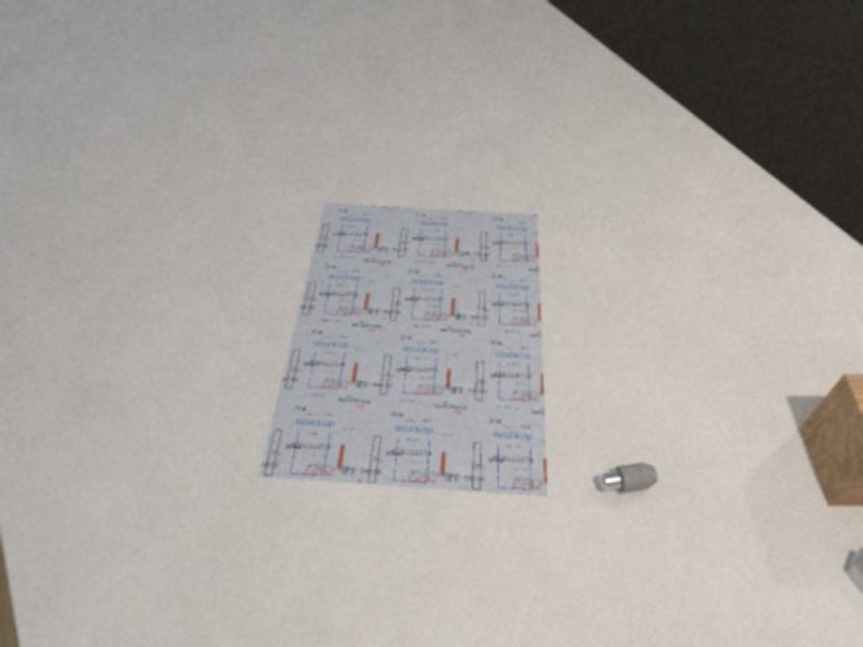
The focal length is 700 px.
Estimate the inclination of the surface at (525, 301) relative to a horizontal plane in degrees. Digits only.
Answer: 0
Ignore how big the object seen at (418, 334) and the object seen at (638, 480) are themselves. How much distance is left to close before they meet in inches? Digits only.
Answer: 1.5
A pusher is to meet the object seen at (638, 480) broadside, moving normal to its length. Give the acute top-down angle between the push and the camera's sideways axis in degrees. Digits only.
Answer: 80
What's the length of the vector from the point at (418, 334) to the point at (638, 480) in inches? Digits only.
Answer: 8.3
